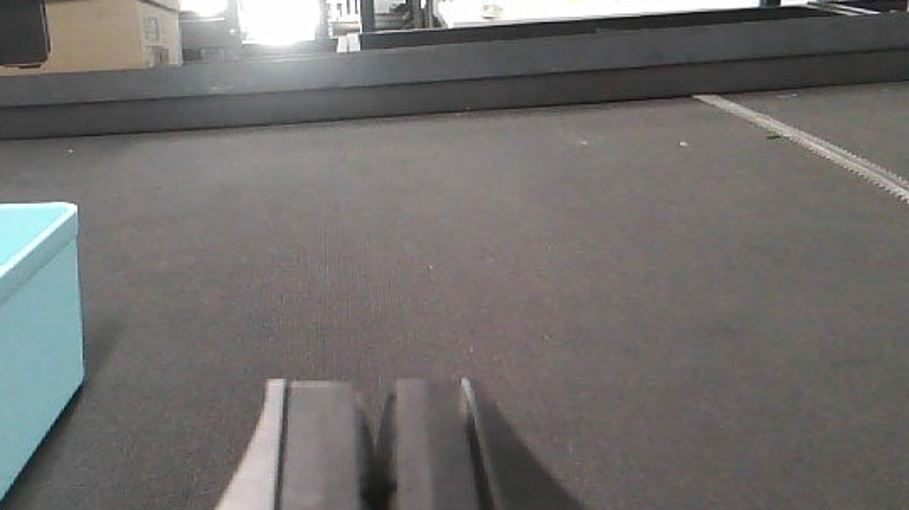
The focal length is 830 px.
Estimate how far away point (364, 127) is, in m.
0.941
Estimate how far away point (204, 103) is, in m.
0.973
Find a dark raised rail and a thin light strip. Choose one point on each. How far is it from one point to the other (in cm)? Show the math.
Dark raised rail: pixel (372, 78), depth ≈ 96.9 cm
Thin light strip: pixel (808, 142), depth ≈ 79.7 cm
Offset across the image ≈ 42.4 cm
Depth offset = 96.9 - 79.7 = 17.2 cm
Distance = √(offset across the image² + depth offset²) = √(42.4² + 17.2²) = 45.8 cm
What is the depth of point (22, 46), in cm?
97.3
